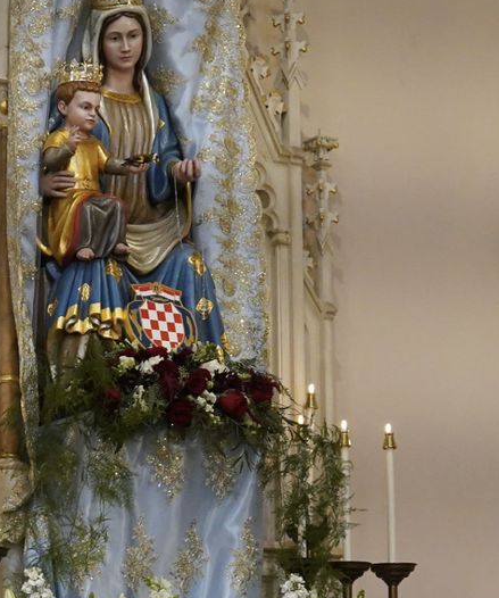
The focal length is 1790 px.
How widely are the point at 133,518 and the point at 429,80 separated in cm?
273

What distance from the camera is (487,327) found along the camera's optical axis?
711 centimetres

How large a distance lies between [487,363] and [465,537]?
0.71 meters

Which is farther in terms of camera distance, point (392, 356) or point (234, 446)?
point (392, 356)

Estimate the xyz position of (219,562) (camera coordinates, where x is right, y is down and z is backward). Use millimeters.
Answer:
(-88, 779, -5294)

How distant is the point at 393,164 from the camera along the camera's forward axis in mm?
7023

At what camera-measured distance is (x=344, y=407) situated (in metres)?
6.67

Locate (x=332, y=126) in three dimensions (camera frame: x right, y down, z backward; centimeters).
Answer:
(32, -67, -694)

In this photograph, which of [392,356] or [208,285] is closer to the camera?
[208,285]

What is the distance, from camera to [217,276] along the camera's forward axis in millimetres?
5770

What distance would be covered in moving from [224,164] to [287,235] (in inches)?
20.2

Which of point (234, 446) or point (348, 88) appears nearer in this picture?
point (234, 446)

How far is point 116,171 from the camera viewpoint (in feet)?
18.6

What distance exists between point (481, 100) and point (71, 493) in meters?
2.94

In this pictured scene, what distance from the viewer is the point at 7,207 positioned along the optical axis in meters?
5.51

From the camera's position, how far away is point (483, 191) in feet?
23.7

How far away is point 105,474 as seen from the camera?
513cm

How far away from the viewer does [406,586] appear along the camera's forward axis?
21.8ft

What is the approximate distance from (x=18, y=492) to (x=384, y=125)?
249cm

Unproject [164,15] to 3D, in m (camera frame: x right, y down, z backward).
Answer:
(-0.28, -0.93, -5.95)

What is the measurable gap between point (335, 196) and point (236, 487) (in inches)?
71.0
